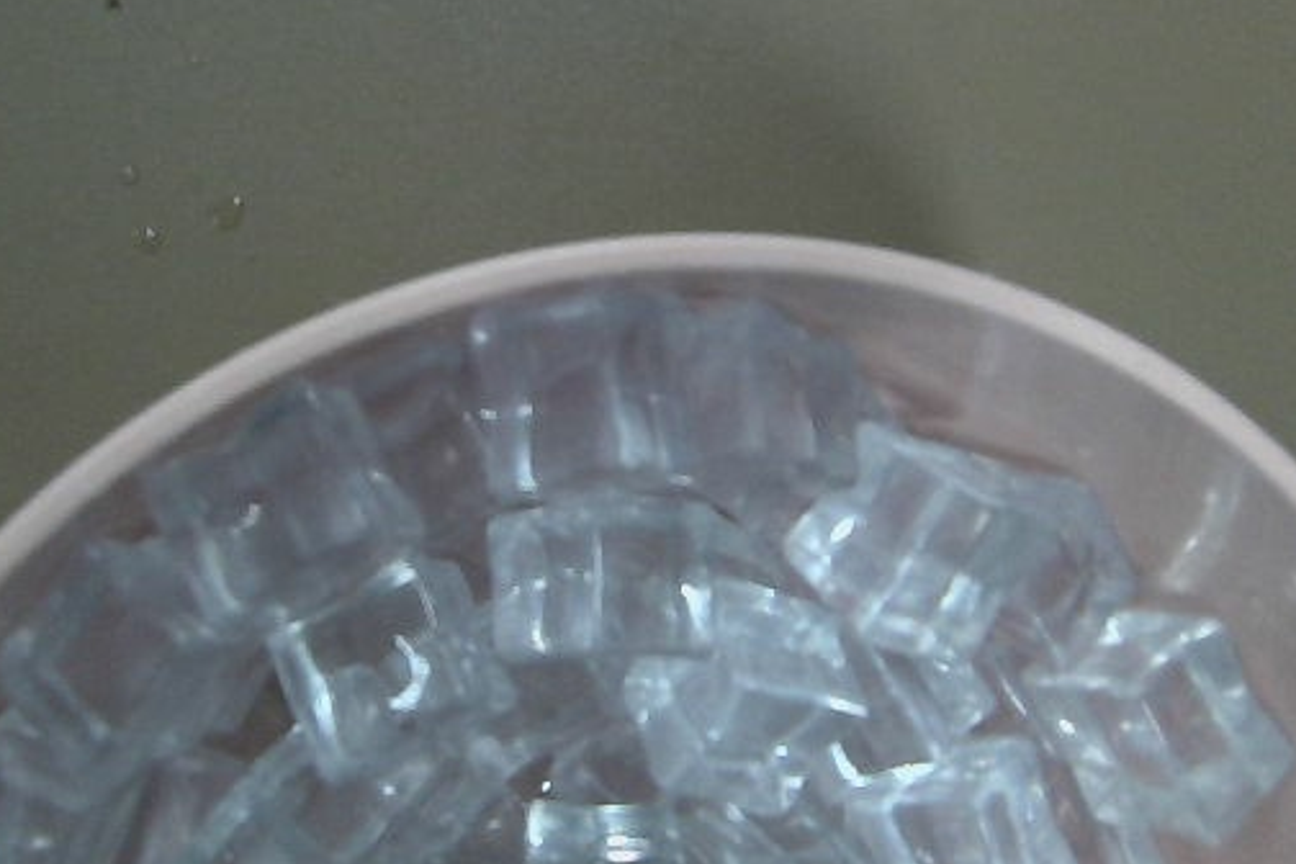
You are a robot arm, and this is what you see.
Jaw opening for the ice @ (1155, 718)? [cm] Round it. 3
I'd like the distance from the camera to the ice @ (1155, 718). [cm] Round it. 16
